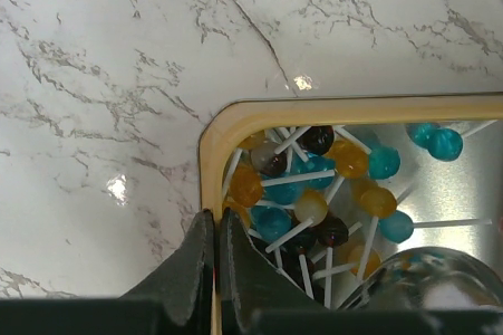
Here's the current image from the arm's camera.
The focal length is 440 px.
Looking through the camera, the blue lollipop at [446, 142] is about 18.4 centimeters away.
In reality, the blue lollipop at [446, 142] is 1.3 centimeters wide.
